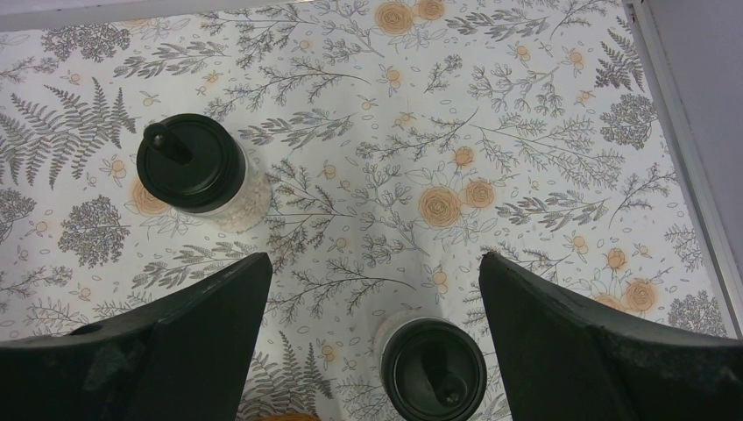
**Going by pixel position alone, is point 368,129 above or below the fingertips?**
above

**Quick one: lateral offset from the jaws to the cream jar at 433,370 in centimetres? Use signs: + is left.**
-3.5

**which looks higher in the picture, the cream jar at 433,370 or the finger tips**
the finger tips

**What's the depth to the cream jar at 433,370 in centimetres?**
22.1

